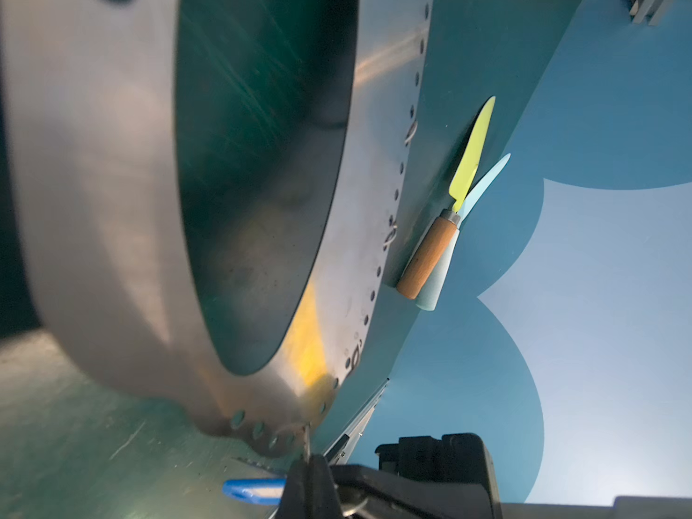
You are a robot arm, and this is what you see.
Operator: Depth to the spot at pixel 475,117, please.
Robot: 29.8 cm
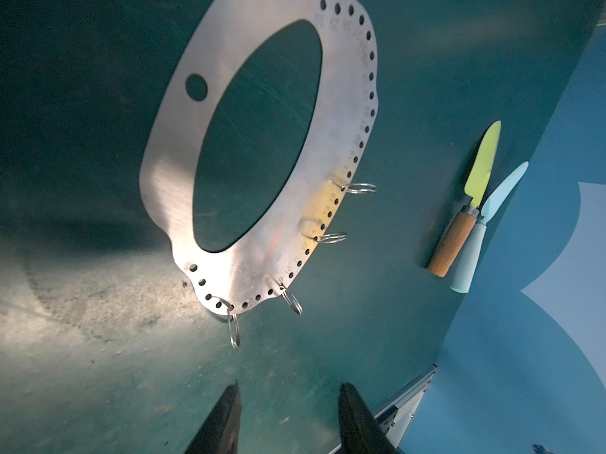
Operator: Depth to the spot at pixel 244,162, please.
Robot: 12.8 cm
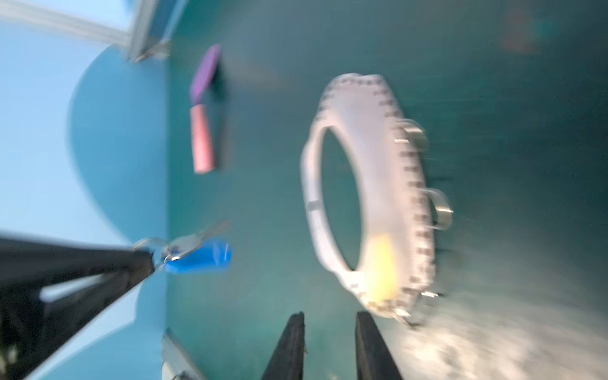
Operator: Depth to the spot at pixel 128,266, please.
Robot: 17.6 cm
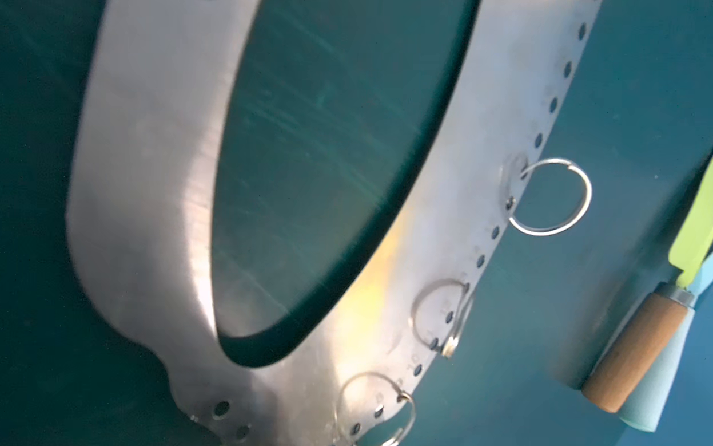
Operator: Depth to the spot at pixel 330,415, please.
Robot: 10.9 cm
